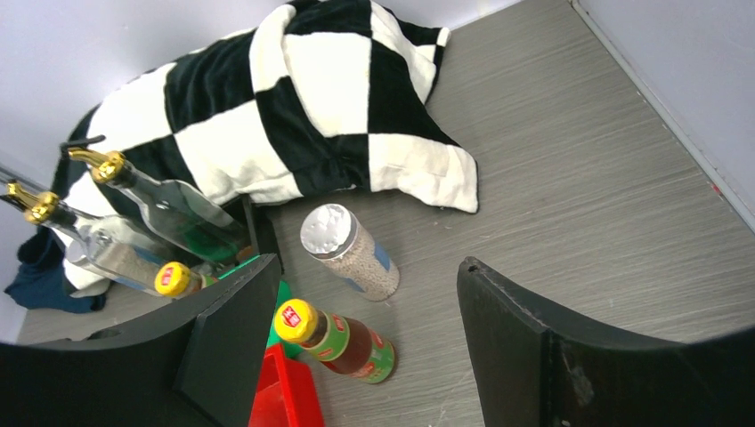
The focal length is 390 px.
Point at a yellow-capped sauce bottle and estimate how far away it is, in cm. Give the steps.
Pixel: (345, 344)
Endpoints: (323, 364), (346, 318)
Span in pixels = √((346 − 323)² + (364 − 318)²) = 51 px
Real span ≈ 4.4 cm
Distance from the camera = focal length × real span ÷ span in pixels = 390 × 4.4 ÷ 51 = 33.6 cm
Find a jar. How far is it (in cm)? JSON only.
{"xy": [336, 240], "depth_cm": 36.6}
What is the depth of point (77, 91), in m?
0.717
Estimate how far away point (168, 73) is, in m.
0.544
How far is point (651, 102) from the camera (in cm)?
47.7
